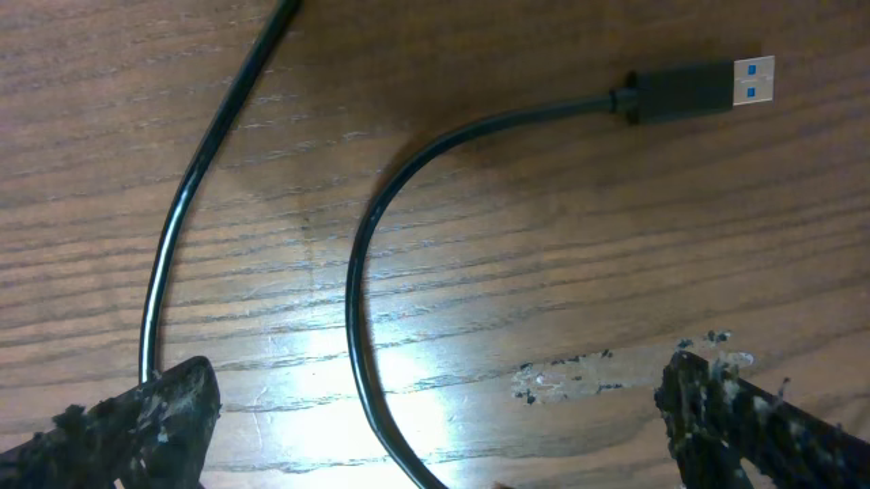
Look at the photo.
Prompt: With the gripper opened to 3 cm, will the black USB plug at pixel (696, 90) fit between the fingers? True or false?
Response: true

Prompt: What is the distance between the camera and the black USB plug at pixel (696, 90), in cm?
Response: roughly 12 cm

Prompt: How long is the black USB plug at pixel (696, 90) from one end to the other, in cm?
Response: roughly 5 cm

